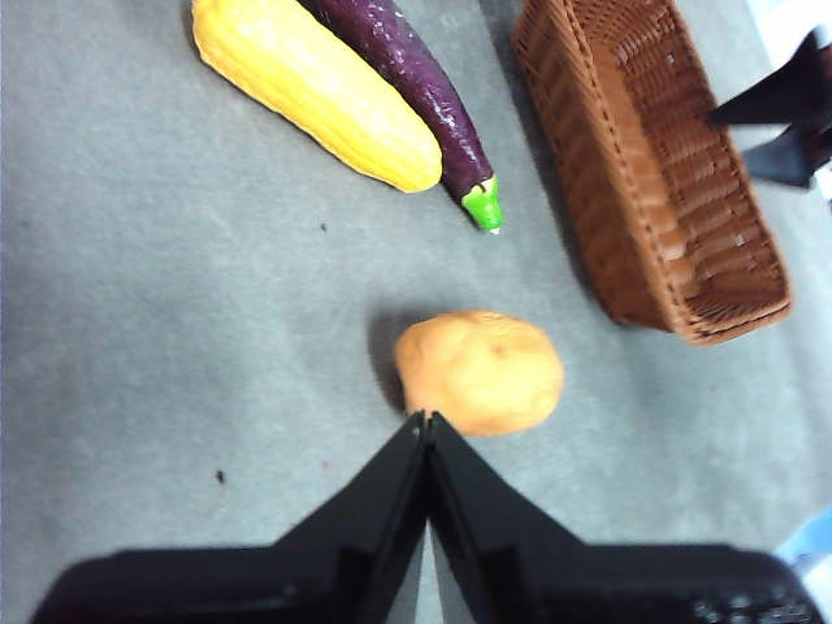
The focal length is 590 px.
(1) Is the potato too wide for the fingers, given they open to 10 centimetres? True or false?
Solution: False.
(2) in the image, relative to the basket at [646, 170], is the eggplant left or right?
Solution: Left.
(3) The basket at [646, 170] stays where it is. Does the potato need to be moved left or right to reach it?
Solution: Right.
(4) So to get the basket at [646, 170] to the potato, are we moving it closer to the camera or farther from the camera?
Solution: Closer.
